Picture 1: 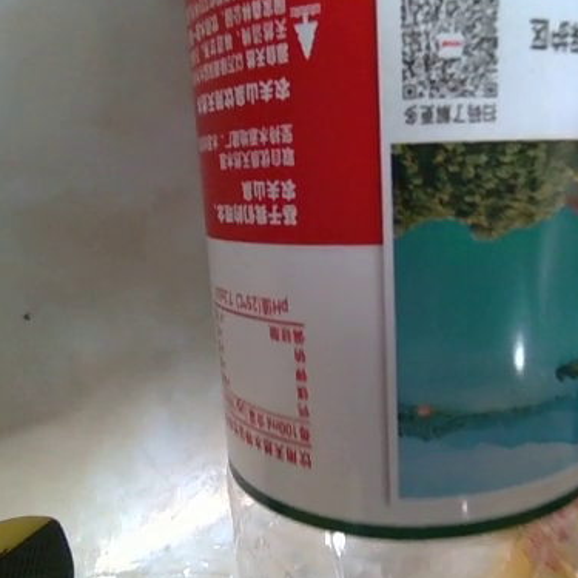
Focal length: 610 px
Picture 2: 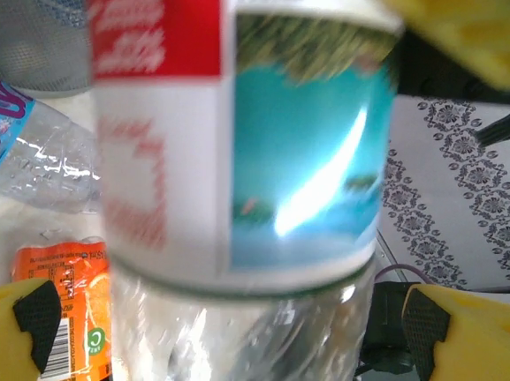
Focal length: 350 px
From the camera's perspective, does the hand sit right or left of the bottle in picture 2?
Right.
